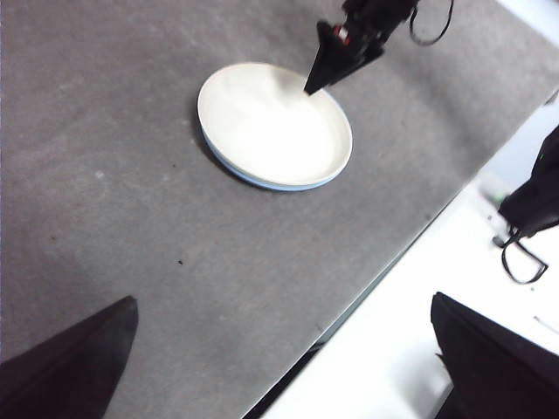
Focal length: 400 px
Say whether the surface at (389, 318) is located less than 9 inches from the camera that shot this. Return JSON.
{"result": false}

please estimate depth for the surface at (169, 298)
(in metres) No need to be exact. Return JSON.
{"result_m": 0.39}

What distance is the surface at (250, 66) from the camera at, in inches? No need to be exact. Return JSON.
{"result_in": 21}

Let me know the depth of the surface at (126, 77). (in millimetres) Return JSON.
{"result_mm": 517}

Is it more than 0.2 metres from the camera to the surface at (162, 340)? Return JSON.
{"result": true}

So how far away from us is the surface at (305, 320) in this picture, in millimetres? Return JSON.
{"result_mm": 414}

